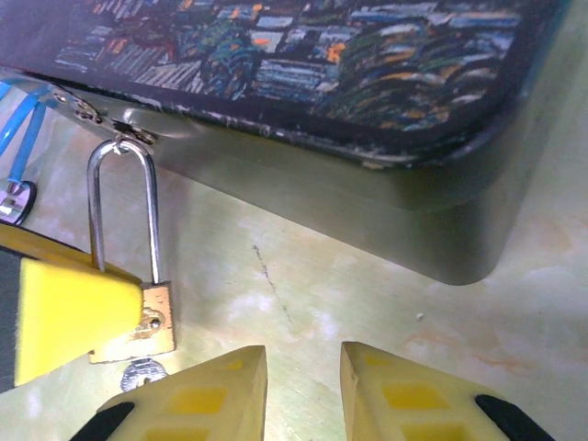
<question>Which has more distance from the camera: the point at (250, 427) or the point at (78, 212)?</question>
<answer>point at (78, 212)</answer>
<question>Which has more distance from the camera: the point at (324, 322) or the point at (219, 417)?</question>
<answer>point at (324, 322)</answer>
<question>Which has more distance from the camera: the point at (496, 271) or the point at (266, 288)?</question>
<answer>point at (266, 288)</answer>
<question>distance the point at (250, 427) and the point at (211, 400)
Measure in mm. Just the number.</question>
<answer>10</answer>
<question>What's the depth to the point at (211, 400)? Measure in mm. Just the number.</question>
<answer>66</answer>
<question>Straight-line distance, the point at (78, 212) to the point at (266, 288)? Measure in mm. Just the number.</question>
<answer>160</answer>
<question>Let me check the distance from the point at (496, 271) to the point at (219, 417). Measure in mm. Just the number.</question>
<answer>94</answer>
